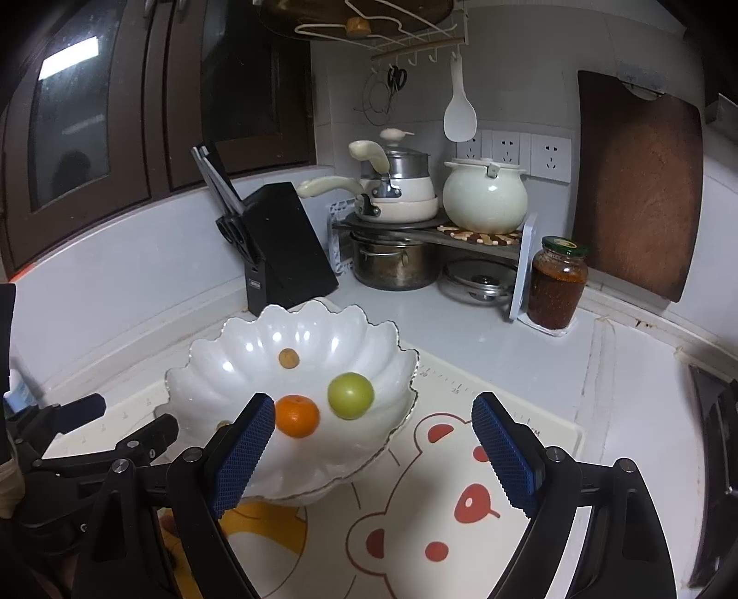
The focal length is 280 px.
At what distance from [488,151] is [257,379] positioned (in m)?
0.599

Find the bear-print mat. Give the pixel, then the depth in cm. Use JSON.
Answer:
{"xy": [443, 507], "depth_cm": 20.6}

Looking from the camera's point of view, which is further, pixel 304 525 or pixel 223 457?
pixel 304 525

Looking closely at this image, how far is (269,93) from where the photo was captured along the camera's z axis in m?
0.462

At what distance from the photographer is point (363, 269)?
57.6cm

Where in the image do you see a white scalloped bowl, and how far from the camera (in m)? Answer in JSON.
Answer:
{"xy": [222, 369], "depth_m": 0.333}

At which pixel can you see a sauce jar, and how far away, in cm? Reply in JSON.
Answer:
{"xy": [556, 284], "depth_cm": 37.8}

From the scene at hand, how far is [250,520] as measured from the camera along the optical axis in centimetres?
19.3

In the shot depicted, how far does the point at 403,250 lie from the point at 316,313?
0.225 metres

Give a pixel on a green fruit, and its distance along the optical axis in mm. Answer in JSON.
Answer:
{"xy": [351, 395], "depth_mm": 271}

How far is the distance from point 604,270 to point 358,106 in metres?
0.649

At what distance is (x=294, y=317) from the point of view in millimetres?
386

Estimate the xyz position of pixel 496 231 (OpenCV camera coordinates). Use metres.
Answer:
(0.211, -0.146, 0.442)

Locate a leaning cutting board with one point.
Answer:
[637, 184]

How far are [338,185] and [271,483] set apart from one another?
0.422 metres

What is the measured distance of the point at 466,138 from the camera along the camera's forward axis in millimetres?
418

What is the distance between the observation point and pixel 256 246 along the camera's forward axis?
410mm

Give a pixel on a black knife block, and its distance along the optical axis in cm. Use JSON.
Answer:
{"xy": [282, 249], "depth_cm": 44.3}

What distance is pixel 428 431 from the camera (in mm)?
282

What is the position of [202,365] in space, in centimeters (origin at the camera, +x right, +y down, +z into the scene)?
(-21.7, 6.2, 31.2)

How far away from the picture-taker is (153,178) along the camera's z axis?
0.363m

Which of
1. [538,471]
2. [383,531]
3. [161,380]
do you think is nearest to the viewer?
[538,471]

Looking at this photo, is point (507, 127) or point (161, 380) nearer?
point (161, 380)
